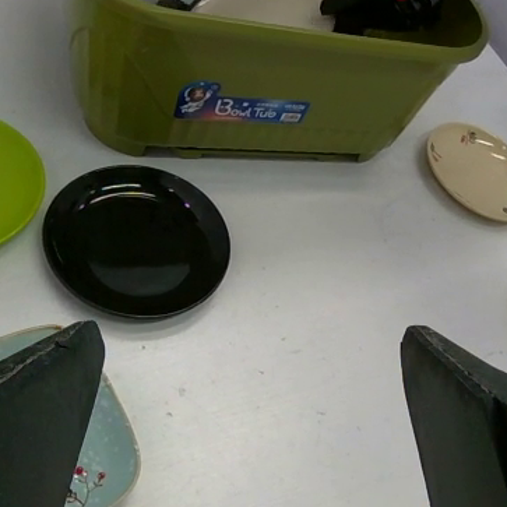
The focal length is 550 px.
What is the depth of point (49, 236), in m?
0.424
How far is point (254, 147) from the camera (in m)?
0.532
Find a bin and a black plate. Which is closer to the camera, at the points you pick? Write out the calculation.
Bin: at (141, 53), depth ≈ 40.3 cm
Black plate: at (134, 238), depth ≈ 45.8 cm
Depths: 40.3 < 45.8
Closer to the camera: bin
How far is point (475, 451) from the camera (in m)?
0.096
